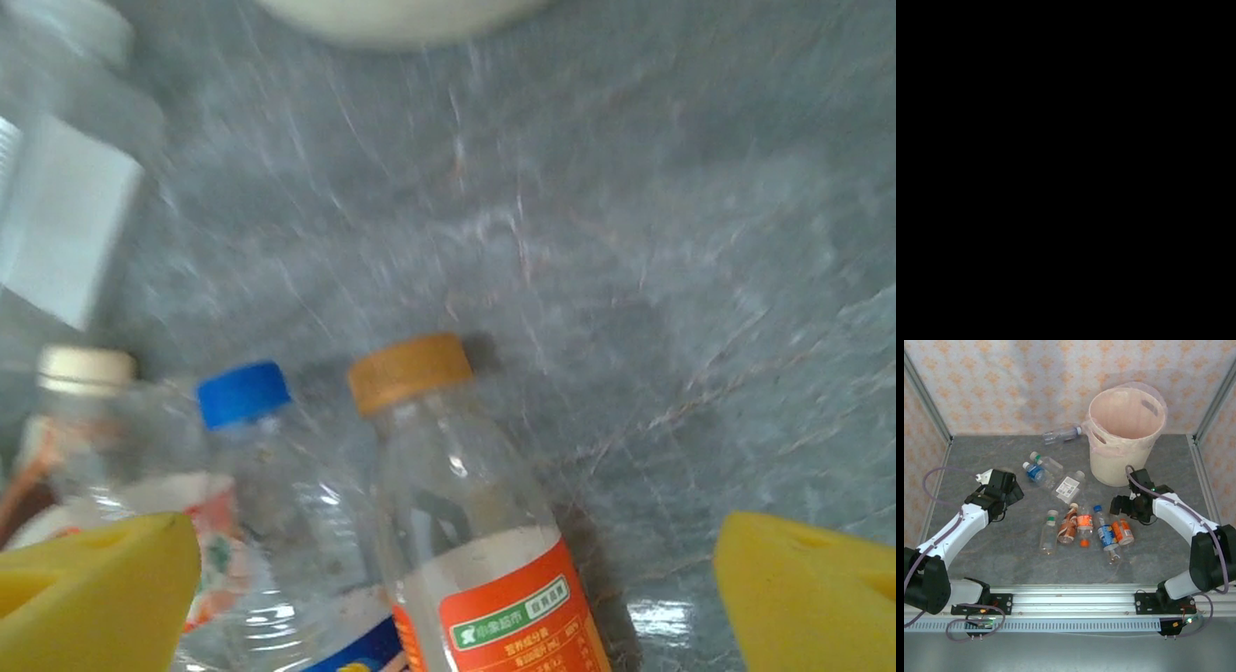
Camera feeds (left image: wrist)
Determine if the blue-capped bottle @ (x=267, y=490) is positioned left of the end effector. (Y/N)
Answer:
Y.
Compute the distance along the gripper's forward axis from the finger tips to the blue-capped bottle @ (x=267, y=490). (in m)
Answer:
0.09
